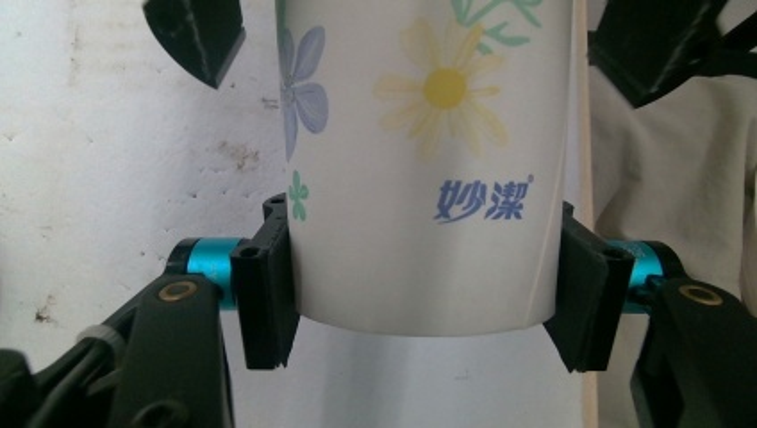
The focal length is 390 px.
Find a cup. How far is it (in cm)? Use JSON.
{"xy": [420, 179], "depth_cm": 5.4}
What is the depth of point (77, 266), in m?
0.181
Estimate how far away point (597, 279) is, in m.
0.061
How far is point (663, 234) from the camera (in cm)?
32.1
